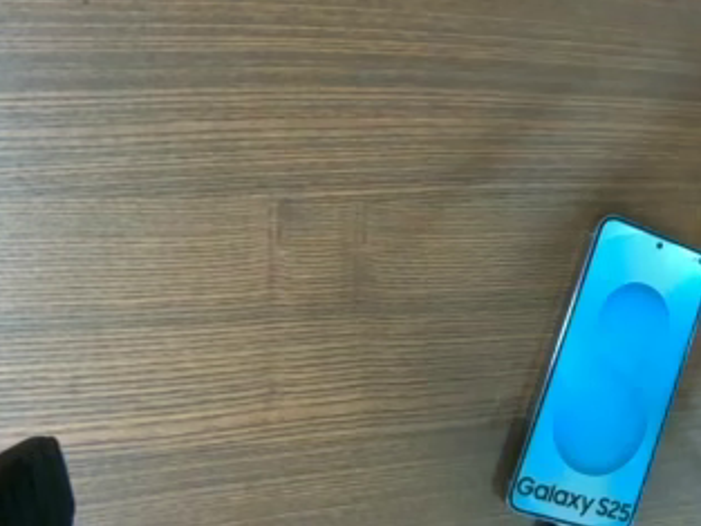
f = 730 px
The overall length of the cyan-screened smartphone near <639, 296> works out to 14.5 cm.
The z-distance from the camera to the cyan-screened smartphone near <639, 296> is 35.0 cm.
